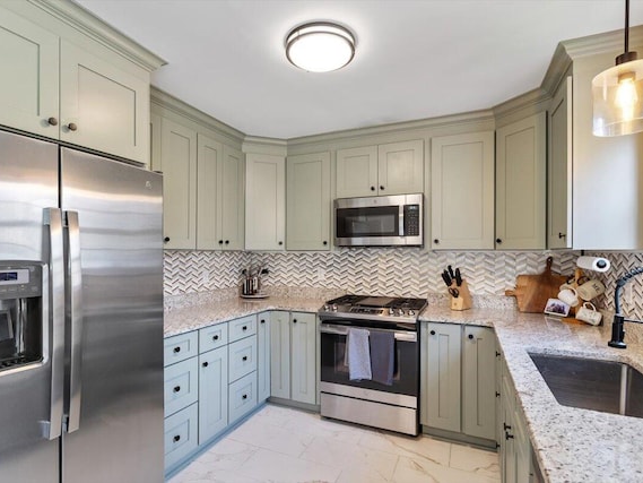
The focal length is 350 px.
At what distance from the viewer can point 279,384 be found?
2.99m

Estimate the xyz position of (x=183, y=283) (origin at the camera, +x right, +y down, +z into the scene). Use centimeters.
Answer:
(-116, 35, 286)

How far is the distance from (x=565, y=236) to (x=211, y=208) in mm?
2353

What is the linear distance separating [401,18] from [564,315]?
213 centimetres

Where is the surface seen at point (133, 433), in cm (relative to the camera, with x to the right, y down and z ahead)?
(-88, 90, 160)

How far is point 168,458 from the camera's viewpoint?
78.3 inches

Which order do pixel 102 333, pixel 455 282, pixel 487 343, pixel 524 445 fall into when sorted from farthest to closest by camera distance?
pixel 455 282
pixel 487 343
pixel 102 333
pixel 524 445

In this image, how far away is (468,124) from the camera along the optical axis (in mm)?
2737

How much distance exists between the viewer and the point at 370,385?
2638 millimetres

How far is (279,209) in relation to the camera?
10.8 feet

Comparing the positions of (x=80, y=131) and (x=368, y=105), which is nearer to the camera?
(x=80, y=131)

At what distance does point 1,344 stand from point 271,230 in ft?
7.40

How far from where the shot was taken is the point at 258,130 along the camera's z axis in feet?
10.0

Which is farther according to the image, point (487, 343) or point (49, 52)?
point (487, 343)

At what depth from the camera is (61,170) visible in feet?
4.23

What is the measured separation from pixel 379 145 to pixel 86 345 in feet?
8.23

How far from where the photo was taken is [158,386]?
1738 mm

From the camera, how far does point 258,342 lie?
288 cm

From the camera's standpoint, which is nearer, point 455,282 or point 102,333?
point 102,333

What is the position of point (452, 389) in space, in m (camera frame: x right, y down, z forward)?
(0.92, 1.04, 2.49)

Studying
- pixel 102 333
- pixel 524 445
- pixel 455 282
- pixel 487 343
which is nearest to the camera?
pixel 524 445

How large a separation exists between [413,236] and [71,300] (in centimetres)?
230

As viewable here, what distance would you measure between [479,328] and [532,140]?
1.30 metres
